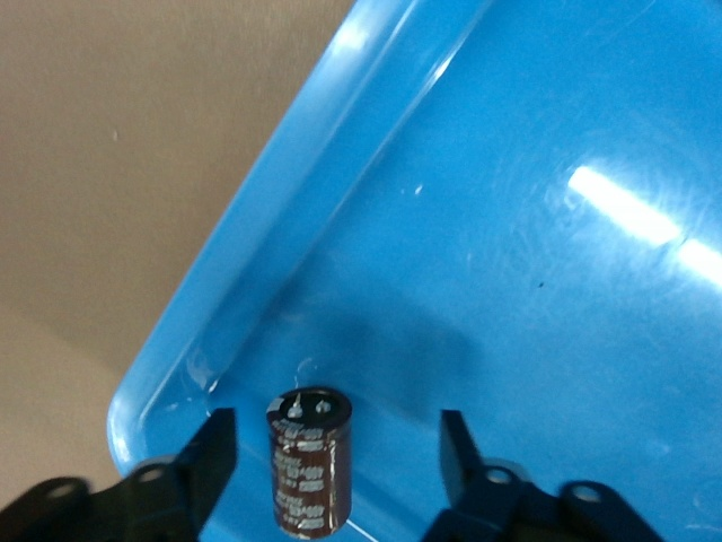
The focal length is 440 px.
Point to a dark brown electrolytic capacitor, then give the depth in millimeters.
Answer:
(308,461), 134 millimeters

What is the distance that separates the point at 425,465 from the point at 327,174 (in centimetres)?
11.7

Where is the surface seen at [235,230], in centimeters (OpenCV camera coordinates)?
(-3.7, -1.3, 12.5)

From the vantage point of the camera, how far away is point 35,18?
0.496ft

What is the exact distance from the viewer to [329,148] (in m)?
0.117

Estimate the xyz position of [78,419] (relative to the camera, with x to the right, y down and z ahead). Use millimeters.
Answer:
(-131, 66, 198)

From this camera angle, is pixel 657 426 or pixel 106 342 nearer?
pixel 657 426

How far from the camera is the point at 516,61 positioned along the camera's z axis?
128 millimetres

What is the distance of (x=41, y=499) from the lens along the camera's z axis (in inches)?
3.88

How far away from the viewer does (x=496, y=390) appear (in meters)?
0.156

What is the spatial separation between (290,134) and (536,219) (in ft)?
0.263

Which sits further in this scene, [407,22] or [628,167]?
[628,167]

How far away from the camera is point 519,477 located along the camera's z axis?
0.362ft

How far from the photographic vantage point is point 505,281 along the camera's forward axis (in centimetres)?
14.5

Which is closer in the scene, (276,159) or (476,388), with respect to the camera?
(276,159)

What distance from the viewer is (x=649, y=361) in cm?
14.5

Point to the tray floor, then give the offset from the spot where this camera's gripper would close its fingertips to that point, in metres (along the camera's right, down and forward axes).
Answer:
(508, 283), offset (0.058, -0.060, -0.019)

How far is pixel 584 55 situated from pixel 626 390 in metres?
0.109

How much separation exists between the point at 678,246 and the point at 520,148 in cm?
5.8
